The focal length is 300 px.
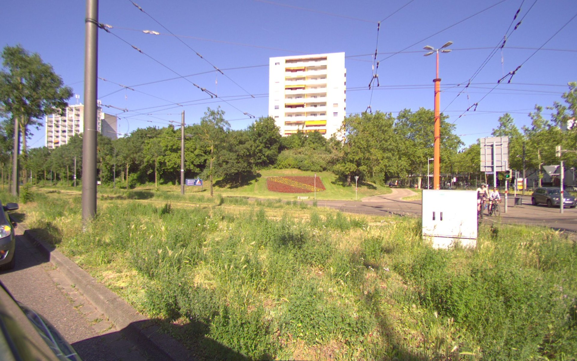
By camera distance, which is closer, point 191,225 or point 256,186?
point 191,225

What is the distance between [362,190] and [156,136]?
43.1 metres

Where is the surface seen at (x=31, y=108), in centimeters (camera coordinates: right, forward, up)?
(-1360, 1614, 370)

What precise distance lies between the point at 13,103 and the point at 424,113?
239 ft

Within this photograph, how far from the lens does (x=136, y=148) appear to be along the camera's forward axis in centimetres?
3892

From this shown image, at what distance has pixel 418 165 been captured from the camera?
7830 cm

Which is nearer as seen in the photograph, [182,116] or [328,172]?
[182,116]

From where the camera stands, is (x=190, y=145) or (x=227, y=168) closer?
(x=227, y=168)

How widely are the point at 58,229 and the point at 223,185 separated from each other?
43687 mm

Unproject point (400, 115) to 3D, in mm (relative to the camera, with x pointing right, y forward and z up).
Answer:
(28621, 73695, 15319)

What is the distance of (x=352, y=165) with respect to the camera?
44743 mm

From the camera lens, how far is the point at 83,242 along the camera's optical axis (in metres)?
6.66

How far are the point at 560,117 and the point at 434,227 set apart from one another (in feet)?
138

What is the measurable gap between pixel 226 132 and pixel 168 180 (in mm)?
41332

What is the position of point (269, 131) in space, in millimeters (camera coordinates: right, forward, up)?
(-2631, 52953, 8309)

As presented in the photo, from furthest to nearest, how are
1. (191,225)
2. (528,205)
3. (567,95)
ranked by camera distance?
(567,95)
(528,205)
(191,225)

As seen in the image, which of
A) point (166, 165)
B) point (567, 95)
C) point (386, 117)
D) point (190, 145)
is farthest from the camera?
point (386, 117)

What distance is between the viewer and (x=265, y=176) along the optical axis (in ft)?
171

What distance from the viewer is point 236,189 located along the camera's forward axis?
46.8m

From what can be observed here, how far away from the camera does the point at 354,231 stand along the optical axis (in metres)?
9.45

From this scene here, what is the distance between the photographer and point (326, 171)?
54.3m

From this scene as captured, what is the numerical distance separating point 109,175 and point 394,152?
69085 mm

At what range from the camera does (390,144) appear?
69624 millimetres
